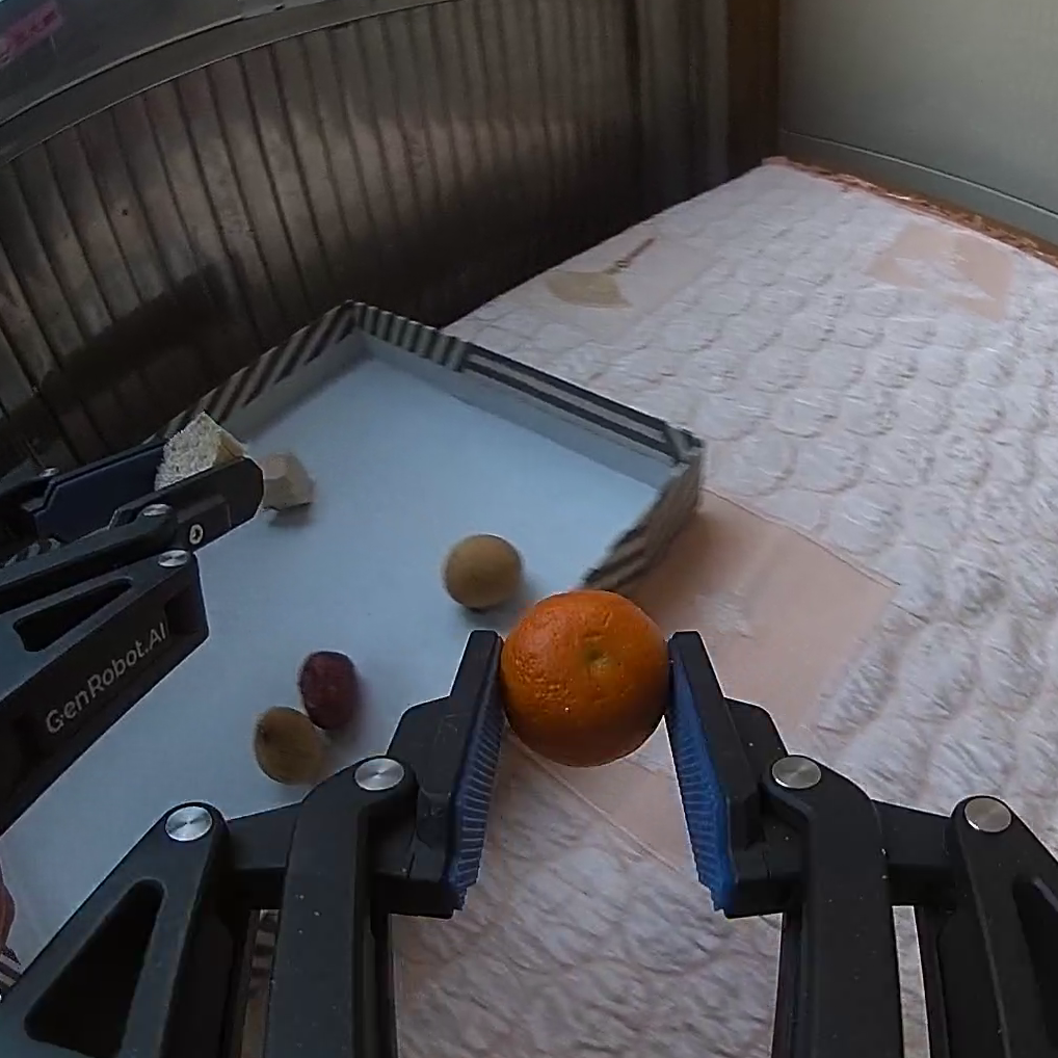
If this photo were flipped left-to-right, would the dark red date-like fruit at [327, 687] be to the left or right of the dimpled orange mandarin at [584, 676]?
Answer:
right
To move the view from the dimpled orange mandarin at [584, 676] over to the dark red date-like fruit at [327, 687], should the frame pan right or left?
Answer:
left
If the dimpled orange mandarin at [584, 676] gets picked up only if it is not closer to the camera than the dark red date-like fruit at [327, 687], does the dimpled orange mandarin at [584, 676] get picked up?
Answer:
no
